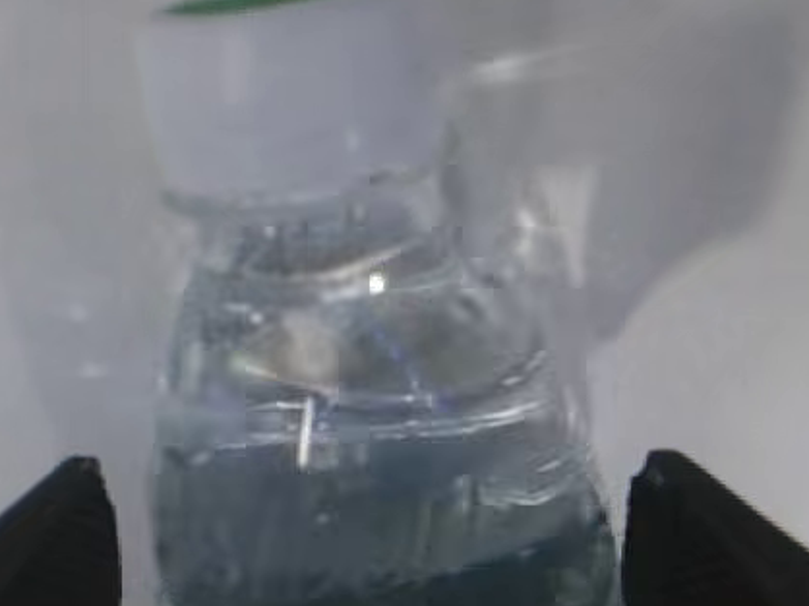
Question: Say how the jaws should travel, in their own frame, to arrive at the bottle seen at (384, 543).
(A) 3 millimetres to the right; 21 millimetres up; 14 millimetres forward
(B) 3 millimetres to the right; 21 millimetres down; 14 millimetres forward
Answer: B

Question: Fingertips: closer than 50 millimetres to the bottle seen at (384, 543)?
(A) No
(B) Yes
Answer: B

